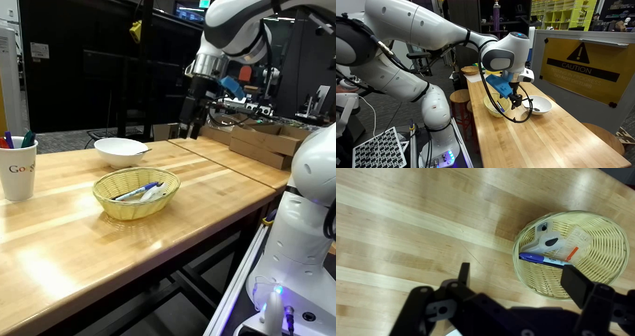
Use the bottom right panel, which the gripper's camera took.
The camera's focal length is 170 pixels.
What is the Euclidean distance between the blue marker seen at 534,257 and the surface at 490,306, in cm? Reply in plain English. A string stretched from the blue marker seen at 534,257 to the surface at 490,306 would measure 23.9 cm.
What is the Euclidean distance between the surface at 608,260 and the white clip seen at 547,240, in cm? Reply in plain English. A string stretched from the surface at 608,260 to the white clip seen at 547,240 would measure 16.7 cm.
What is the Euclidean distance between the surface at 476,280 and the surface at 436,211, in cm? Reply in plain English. A string stretched from the surface at 476,280 to the surface at 436,211 would measure 15.4 cm.
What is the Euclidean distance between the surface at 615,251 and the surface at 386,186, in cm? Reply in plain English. A string stretched from the surface at 615,251 to the surface at 386,186 would measure 41.5 cm.
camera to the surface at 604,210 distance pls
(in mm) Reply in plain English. The surface at 604,210 has a depth from the camera of 345 mm.
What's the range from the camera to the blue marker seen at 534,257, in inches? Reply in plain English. The estimated depth of the blue marker seen at 534,257 from the camera is 12.3 in.
